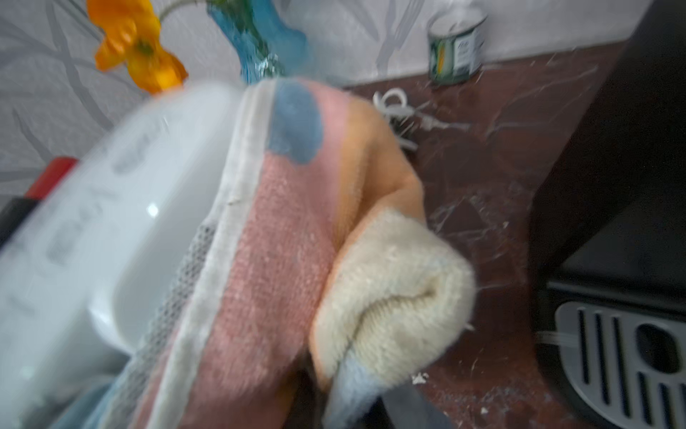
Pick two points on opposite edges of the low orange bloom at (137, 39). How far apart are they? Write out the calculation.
Real size: about 4.7 cm
Endpoints: (96, 62), (160, 28)
Size in the image = sqrt((160 - 96)^2 + (62 - 28)^2) = 72 px
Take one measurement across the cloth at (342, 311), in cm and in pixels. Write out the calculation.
Real size: about 6.4 cm
Endpoints: (206, 252), (440, 354)
Size in the image = sqrt((440 - 206)^2 + (354 - 252)^2) = 255 px
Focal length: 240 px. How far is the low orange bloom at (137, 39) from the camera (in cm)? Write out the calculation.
Depth = focal length * real size / size in the image = 240 * 4.7 / 72 = 15.7 cm
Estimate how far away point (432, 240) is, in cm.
6.2
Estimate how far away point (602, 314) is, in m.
0.179
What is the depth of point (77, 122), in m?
0.541
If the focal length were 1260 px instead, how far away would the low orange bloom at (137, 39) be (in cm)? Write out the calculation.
Depth = focal length * real size / size in the image = 1260 * 4.7 / 72 = 82.2 cm
